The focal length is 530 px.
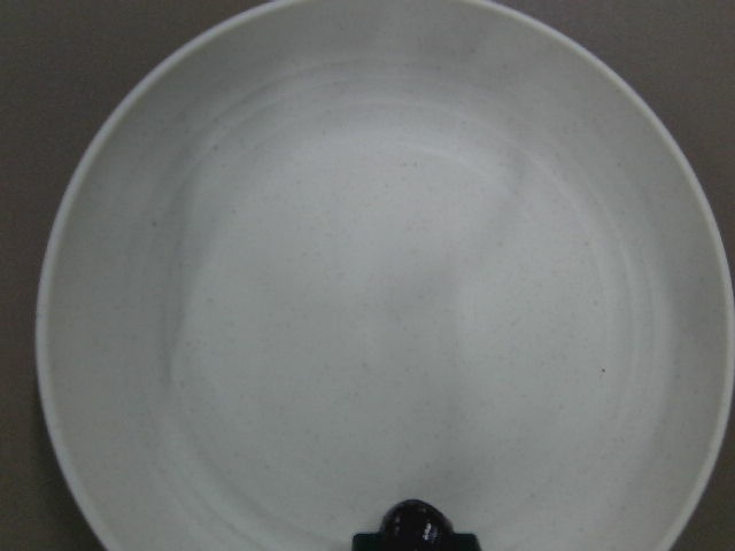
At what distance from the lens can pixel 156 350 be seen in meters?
0.157

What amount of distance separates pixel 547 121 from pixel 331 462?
0.435ft

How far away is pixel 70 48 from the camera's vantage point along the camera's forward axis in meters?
0.179

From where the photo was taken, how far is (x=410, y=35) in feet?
0.568

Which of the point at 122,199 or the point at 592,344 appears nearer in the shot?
the point at 122,199

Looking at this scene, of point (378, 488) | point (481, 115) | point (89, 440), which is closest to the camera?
point (89, 440)

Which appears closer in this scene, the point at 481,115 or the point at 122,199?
the point at 122,199

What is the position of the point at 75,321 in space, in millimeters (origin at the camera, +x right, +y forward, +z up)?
(-78, 141, -13)

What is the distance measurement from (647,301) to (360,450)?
0.345ft

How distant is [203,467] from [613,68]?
19.8cm

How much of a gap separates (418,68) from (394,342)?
93mm

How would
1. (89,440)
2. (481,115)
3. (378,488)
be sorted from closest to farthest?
(89,440)
(378,488)
(481,115)

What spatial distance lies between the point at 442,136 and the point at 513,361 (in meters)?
0.080

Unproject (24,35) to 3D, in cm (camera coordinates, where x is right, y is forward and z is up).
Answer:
(-11.6, 17.8, 8.1)

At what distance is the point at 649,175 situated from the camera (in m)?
0.170

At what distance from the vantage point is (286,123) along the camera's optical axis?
0.175 meters

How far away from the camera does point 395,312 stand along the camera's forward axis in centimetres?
17.2

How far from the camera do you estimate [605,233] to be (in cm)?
18.0

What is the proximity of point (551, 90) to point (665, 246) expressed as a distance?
63mm

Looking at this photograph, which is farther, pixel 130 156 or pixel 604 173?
pixel 604 173

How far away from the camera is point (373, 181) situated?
0.178 meters

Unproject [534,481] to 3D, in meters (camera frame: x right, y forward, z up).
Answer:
(0.052, 0.168, -0.066)

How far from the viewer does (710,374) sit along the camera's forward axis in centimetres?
16.0
